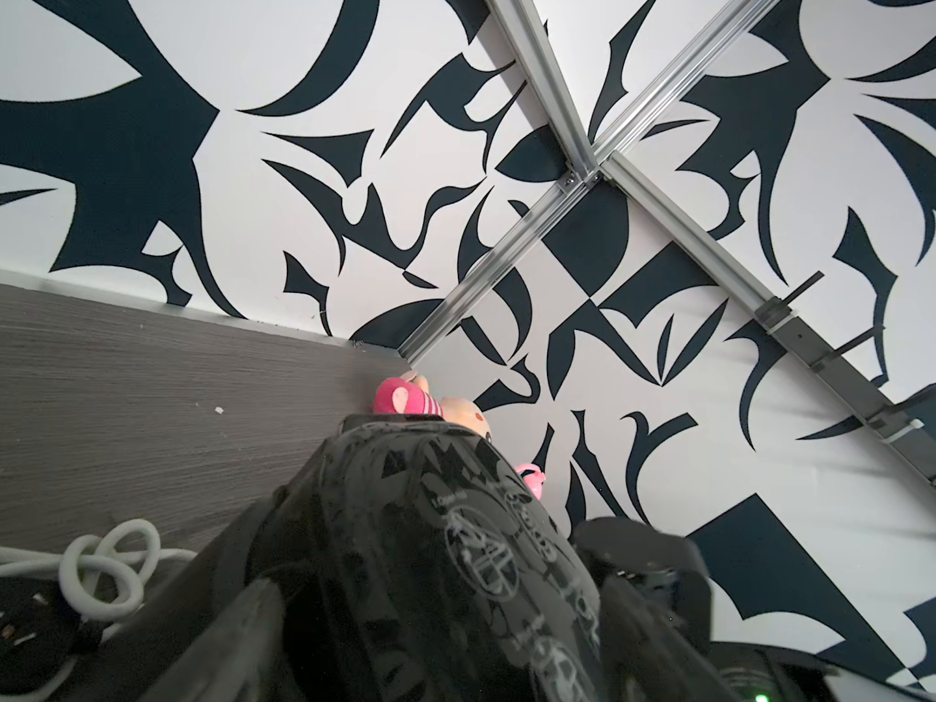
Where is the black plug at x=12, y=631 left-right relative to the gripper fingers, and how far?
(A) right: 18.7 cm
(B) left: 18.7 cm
(B)
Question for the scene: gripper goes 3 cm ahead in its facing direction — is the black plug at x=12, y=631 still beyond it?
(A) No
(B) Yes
(B)
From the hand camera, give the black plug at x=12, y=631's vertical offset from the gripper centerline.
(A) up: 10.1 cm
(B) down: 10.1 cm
(B)
